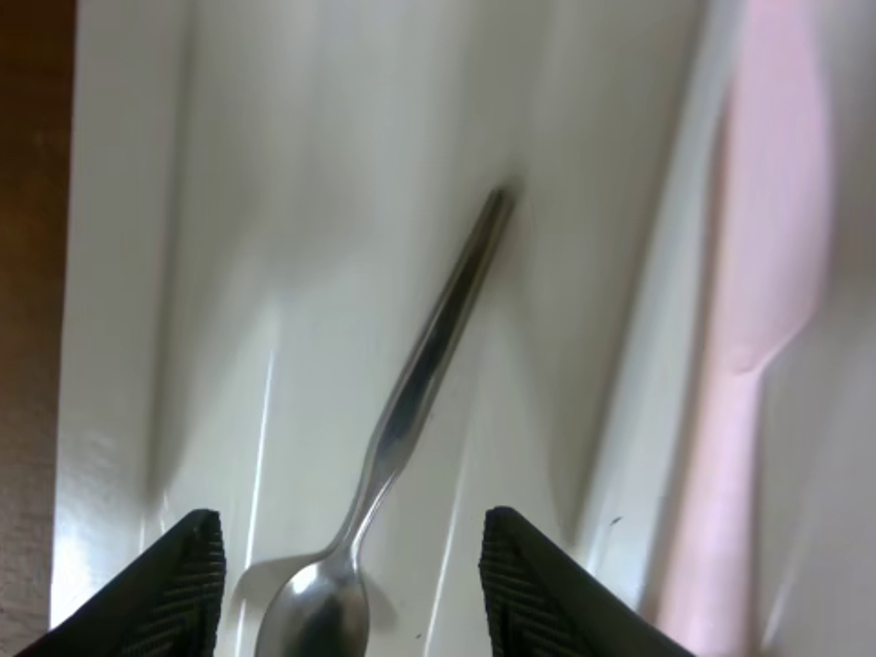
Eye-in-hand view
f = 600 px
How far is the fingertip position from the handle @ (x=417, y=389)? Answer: 5.0cm
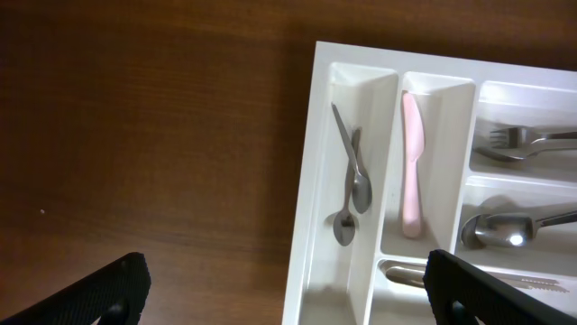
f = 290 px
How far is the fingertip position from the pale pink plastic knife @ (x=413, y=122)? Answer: 30.8cm
